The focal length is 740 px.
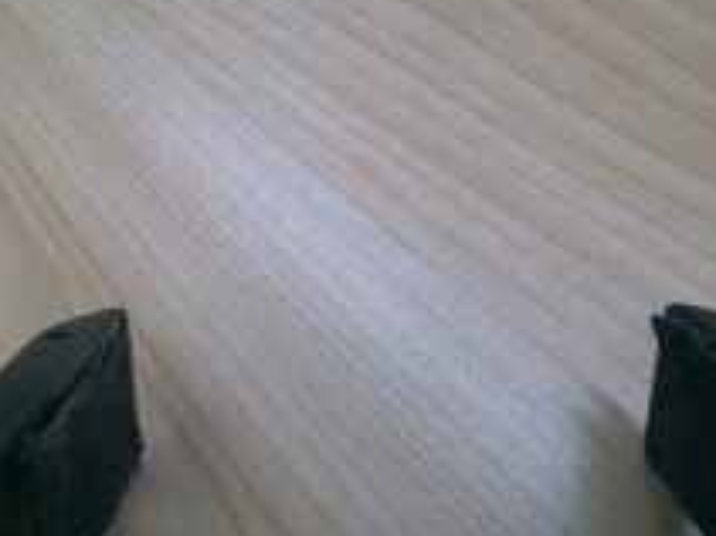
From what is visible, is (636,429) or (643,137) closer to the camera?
(636,429)

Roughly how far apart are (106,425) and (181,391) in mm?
30

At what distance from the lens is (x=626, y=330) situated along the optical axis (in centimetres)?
11.7

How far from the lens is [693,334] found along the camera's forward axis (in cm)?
8.2

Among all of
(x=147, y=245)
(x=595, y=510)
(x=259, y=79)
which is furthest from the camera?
(x=259, y=79)

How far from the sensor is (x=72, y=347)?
0.08 meters

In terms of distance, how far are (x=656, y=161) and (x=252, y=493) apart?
0.301ft

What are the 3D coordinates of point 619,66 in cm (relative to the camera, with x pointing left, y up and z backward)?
(-5.1, 3.9, -14.8)

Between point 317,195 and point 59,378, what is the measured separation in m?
0.07

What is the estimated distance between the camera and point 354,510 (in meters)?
0.10

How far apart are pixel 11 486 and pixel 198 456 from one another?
46 mm

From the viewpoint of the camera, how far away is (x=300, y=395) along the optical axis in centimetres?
10.9

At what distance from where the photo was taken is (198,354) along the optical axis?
112 millimetres

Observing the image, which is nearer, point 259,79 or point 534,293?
point 534,293

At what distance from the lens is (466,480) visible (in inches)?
4.07

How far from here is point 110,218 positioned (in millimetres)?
125

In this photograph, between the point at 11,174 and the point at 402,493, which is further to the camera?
the point at 11,174

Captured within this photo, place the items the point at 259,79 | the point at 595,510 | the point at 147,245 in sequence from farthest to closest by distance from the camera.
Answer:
the point at 259,79
the point at 147,245
the point at 595,510

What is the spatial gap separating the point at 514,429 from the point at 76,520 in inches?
2.49

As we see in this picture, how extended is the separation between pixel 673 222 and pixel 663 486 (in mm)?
47

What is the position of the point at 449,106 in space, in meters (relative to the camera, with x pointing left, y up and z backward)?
(-0.017, 0.030, -0.141)

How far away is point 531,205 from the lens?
12.9cm

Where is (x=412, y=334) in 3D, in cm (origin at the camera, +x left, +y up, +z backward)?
(-0.8, -1.0, -11.5)
